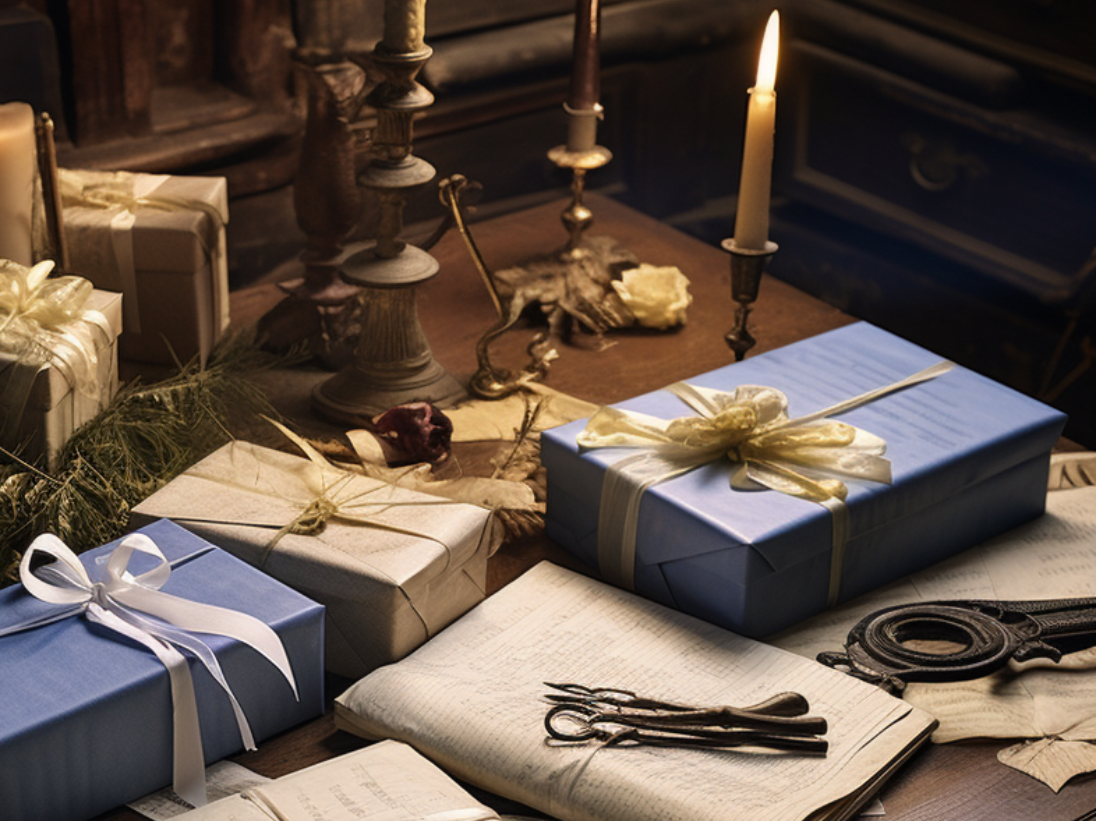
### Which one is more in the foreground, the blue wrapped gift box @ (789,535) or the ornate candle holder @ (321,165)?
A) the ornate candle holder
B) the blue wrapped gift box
B

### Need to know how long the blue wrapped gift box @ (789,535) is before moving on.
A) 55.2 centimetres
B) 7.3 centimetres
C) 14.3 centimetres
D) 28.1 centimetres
D

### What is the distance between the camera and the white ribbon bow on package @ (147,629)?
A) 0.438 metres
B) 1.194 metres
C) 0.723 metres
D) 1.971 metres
B

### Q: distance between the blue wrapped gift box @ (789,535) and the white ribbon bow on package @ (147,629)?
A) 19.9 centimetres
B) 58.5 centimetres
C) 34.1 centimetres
C

